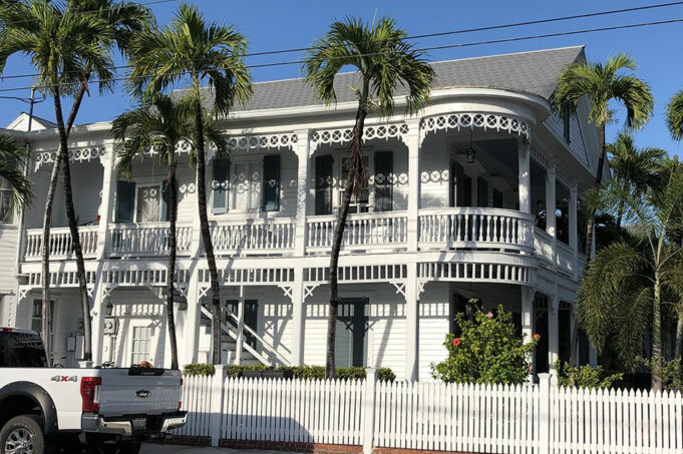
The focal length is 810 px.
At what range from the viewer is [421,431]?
1292 cm

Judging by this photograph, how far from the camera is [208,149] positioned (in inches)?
796

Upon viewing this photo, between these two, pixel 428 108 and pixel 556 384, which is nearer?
pixel 556 384

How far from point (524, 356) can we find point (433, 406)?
2028 millimetres

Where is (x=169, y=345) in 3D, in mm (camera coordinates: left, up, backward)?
(4501, -3108, -21390)

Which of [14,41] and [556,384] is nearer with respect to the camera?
[556,384]

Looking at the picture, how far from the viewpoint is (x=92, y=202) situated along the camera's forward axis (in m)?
23.6

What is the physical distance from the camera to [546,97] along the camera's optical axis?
20.7m

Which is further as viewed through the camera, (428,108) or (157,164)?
(157,164)

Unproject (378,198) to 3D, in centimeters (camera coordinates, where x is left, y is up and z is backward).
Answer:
(-93, 70, -2024)

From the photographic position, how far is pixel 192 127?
1847 centimetres

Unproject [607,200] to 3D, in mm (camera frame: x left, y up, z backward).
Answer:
(-5606, 550, -16922)

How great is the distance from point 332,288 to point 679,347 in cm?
801

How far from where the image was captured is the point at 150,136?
18.5 meters

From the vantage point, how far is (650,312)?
16246mm

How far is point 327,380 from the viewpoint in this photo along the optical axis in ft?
45.5

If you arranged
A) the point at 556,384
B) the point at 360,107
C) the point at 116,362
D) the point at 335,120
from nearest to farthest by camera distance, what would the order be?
the point at 556,384
the point at 360,107
the point at 335,120
the point at 116,362

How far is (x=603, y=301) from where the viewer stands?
15975mm

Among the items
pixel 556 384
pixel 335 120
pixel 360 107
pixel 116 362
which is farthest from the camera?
pixel 116 362

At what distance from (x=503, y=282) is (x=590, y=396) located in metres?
5.55

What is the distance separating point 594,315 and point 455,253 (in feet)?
10.2

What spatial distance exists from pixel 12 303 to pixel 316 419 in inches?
464

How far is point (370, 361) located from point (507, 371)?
250 inches
